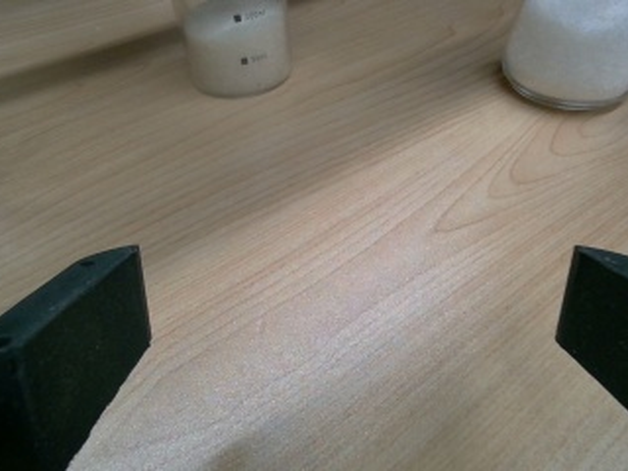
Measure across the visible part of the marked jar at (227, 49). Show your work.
Actual size ≈ 7.6 cm
Endpoints: (187, 49), (289, 49)
Size in the image = 289 − 187 = 102 px
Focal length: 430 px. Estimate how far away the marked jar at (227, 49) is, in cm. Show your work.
Depth = focal length × actual size ÷ size in the image = 430 × 7.6 ÷ 102 = 32.0 cm
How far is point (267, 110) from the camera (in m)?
0.309
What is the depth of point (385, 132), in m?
0.284
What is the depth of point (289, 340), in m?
0.182
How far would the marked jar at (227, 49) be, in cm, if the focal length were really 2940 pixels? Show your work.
Depth = focal length × actual size ÷ size in the image = 2940 × 7.6 ÷ 102 = 219.1 cm
